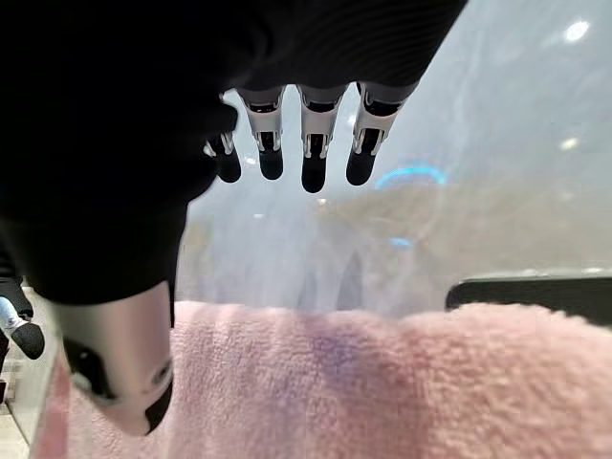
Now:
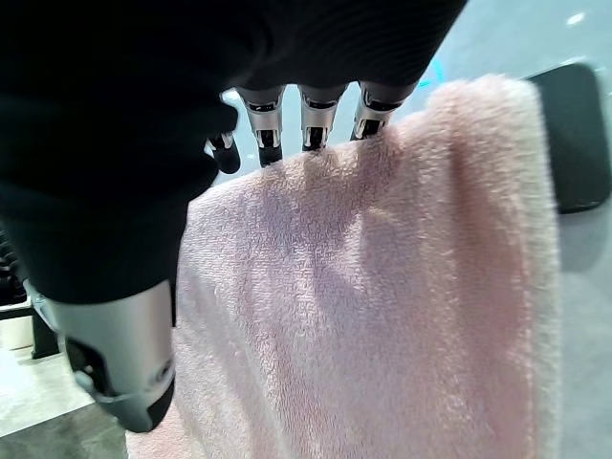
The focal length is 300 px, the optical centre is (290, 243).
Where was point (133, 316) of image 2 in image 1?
on the gripper
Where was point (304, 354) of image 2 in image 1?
out of view
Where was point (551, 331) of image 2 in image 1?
out of view
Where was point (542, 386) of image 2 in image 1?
out of view
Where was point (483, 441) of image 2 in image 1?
out of view
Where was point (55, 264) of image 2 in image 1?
on the gripper
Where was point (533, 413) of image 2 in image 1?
out of view
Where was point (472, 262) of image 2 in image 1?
out of view
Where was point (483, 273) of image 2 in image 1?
out of view
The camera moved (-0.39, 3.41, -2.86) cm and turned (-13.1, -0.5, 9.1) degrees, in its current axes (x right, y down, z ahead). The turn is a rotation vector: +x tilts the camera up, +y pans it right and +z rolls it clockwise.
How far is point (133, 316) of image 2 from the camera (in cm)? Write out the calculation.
In image 1: it moves with the camera, so can't triangulate
Estimated depth ≈ 6.3 cm
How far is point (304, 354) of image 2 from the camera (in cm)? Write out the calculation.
In image 1: out of view, so can't triangulate
Estimated depth ≈ 16.8 cm
